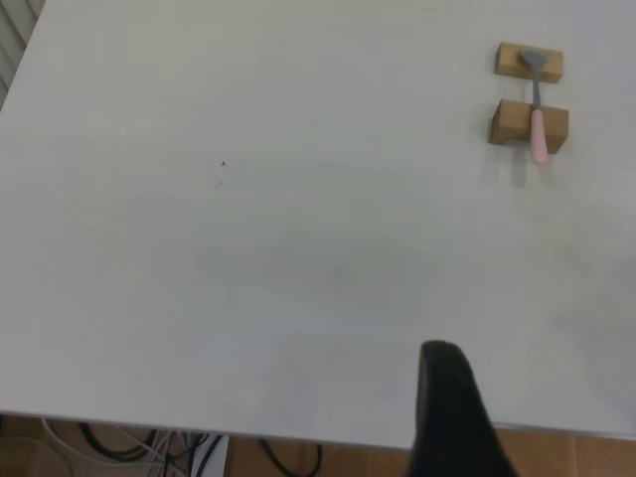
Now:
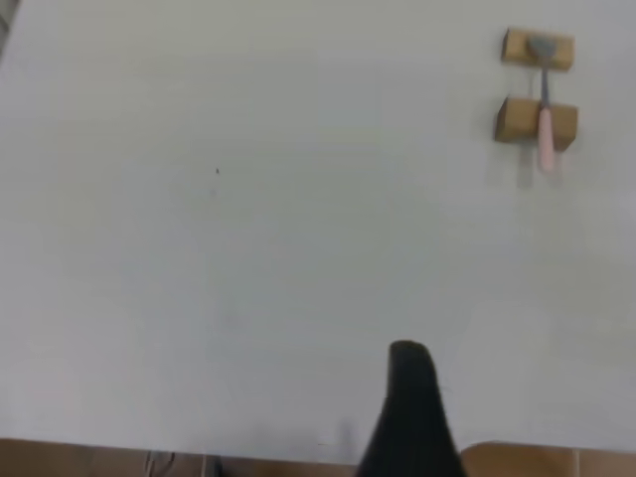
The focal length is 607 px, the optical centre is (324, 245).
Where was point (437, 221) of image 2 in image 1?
[435, 214]
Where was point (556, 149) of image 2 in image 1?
[548, 148]
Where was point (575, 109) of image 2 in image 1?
[566, 111]
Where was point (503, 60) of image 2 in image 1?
[496, 71]
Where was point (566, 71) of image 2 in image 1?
[557, 82]
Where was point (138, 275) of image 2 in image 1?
[141, 260]
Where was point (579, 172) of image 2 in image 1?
[572, 172]
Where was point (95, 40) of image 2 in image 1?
[111, 48]
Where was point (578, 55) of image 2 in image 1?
[567, 69]
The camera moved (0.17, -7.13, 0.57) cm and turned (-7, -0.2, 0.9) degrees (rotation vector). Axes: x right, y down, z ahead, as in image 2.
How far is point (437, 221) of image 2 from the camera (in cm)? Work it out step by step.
In image 1: (435, 214)
Lens distortion: small
Corrected for the turn = (435, 214) rotated by (7, 0.2, -0.9) degrees = (438, 137)
Disparity in y = 137 - 221 = -84 px
Pixels from centre = 137 - 245 = -108 px
Depth = (focal length · move down - pixels from centre · move ahead) / disparity = (607 · (-7.13) - (-108) · 0.57) / (-84) = (-4327.91 - (-61.56)) / (-84) = -4266.35 / (-84) = 50.8 cm
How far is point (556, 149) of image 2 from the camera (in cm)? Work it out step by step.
In image 1: (548, 148)
Lens distortion: small
Corrected for the turn = (548, 148) rotated by (7, 0.2, -0.9) degrees = (555, 66)
Disparity in y = 66 - 149 = -83 px
Pixels from centre = 66 - 245 = -179 px
Depth = (focal length · move down - pixels from centre · move ahead) / disparity = (607 · (-7.13) - (-179) · 0.57) / (-83) = (-4327.91 - (-102.03)) / (-83) = -4225.88 / (-83) = 50.9 cm
